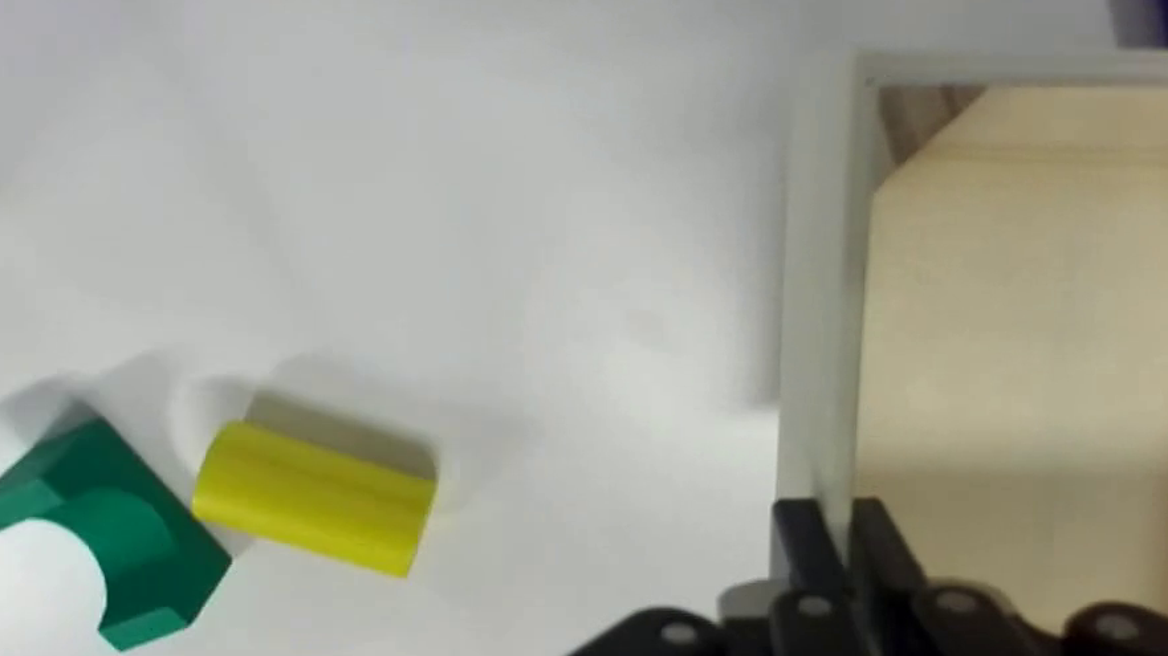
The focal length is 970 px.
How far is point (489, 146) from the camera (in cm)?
23.2
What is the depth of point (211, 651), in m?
0.336
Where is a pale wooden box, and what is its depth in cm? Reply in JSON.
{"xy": [1143, 325], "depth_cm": 21.2}
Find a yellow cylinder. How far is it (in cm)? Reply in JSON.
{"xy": [288, 491], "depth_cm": 26.0}
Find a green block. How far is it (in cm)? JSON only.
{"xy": [82, 484], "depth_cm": 27.3}
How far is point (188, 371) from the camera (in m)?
0.272
